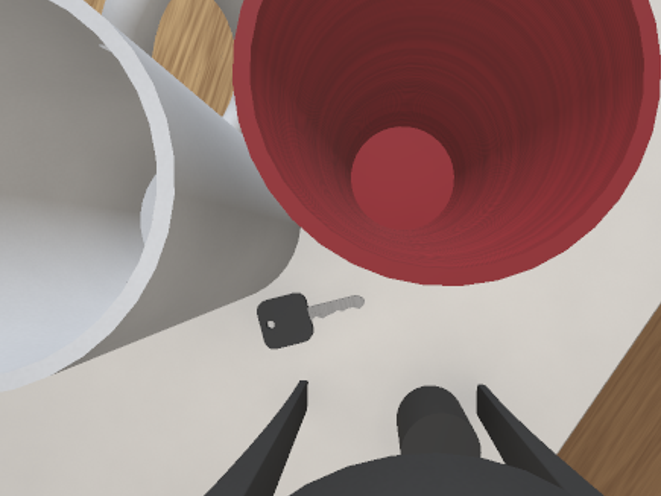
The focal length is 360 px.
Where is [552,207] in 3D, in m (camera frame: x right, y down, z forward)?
(0.047, -0.008, 0.070)

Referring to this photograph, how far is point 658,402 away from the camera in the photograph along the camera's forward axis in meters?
0.478

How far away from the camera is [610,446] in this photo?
513mm

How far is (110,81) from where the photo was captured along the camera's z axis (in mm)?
109

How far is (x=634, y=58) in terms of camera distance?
0.058 metres

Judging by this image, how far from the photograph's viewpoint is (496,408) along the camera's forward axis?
0.435 ft

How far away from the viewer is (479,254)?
0.229 ft

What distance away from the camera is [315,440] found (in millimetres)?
170

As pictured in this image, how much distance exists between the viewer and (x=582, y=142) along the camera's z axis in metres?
0.071
